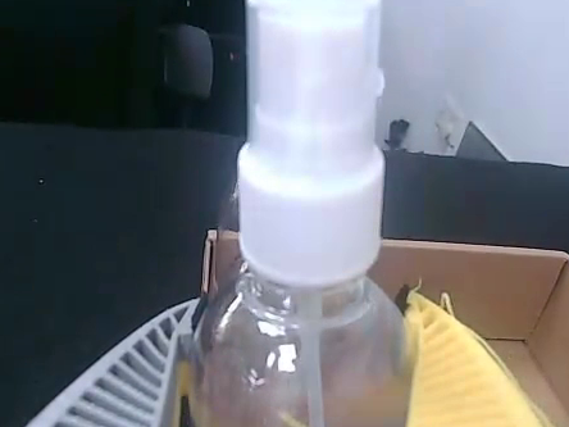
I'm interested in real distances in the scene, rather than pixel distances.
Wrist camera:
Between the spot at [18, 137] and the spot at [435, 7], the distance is 1.206m.
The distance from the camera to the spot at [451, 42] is 1.365m.
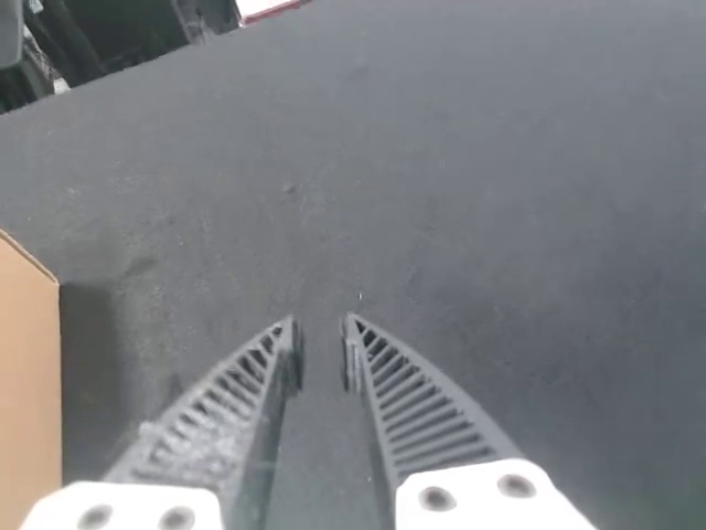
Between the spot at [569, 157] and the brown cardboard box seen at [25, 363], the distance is 0.271m.
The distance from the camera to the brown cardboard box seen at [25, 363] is 0.209m.
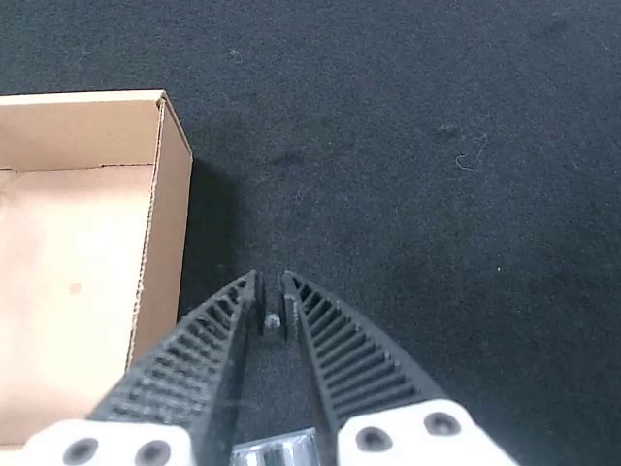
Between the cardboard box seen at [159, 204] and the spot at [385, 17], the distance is 0.194m.
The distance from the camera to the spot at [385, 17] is 0.282m.
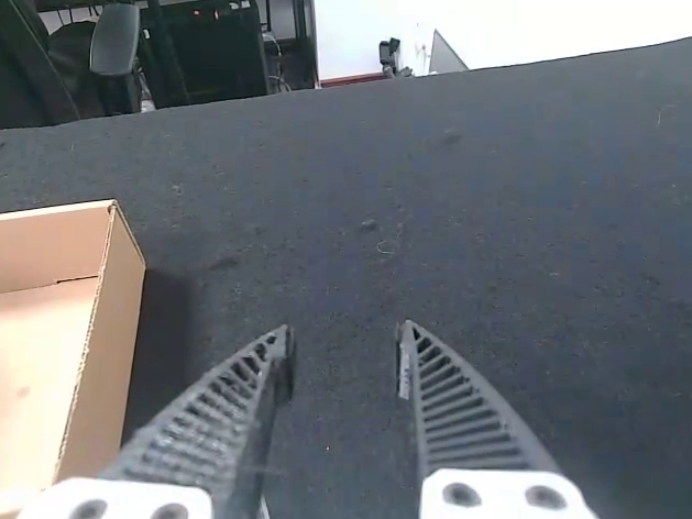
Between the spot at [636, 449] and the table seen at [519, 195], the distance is 0.199m.
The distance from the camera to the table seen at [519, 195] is 0.395m.
